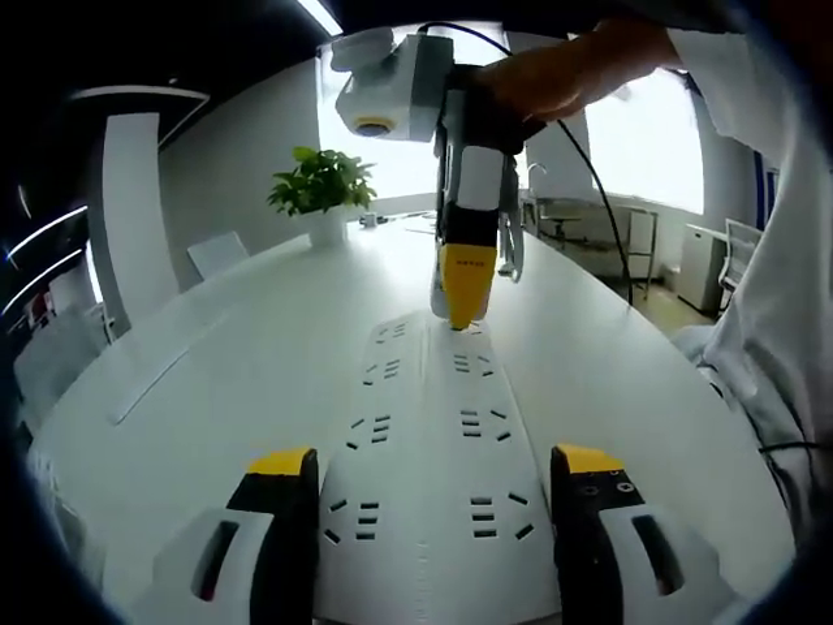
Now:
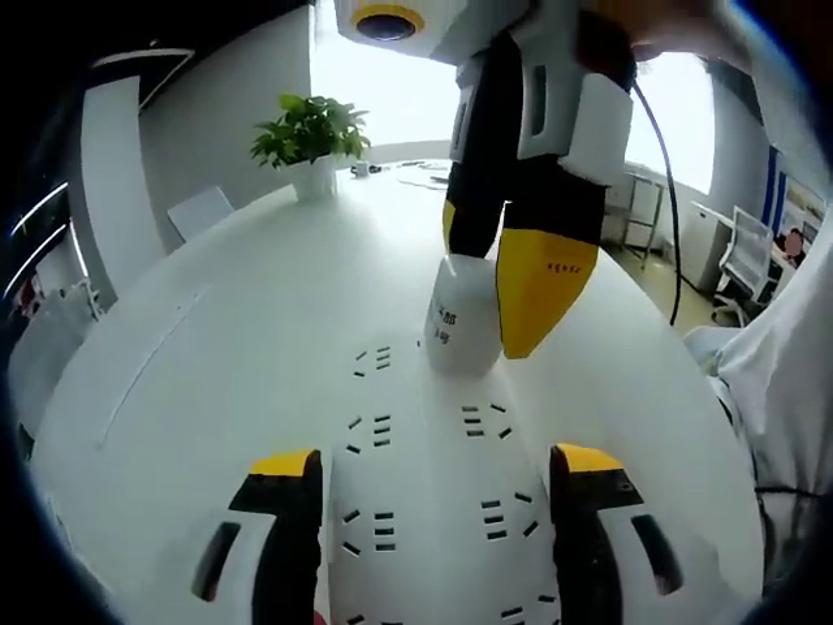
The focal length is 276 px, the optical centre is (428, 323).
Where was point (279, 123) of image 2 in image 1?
[294, 174]
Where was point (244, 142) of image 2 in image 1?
[261, 190]
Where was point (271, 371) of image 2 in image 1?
[294, 367]
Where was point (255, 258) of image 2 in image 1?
[276, 292]
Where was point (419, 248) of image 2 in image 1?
[422, 281]
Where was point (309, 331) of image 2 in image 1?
[326, 340]
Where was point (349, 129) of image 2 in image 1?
[357, 181]
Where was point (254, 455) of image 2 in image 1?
[275, 422]
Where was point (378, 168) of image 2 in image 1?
[385, 219]
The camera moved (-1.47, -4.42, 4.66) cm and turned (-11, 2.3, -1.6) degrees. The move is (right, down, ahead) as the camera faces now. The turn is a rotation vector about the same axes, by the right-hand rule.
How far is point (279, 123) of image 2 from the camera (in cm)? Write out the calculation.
Match in image 1: (294, 174)
Lens distortion: too large to triangulate
Estimated depth ~ 53.3 cm
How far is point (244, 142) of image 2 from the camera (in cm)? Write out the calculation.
Match in image 1: (261, 190)
Lens distortion: too large to triangulate
Estimated depth ~ 157.8 cm
